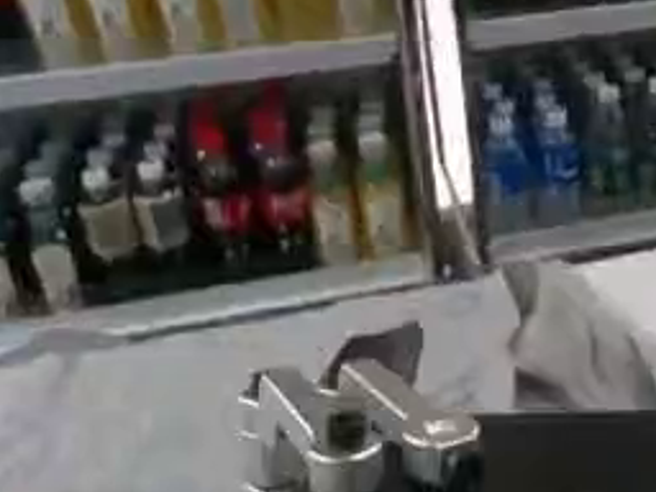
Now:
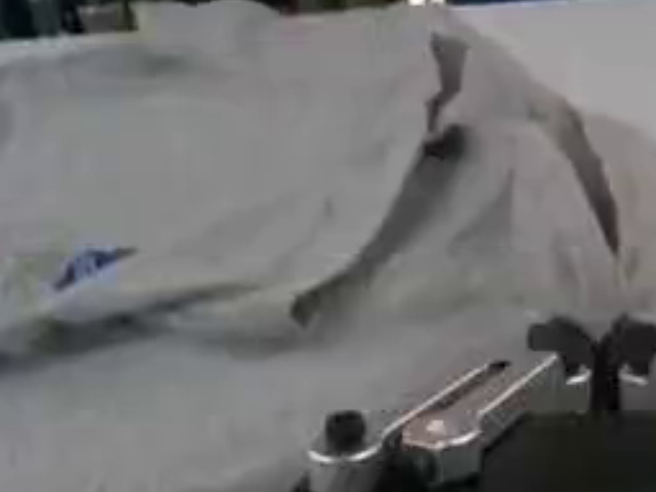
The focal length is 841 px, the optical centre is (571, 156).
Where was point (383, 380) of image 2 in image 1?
out of view
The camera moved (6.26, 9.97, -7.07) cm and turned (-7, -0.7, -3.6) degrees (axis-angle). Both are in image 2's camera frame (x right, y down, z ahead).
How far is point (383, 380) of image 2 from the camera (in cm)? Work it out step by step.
Same point in image 1: out of view, so can't triangulate
Depth ~ 24.8 cm
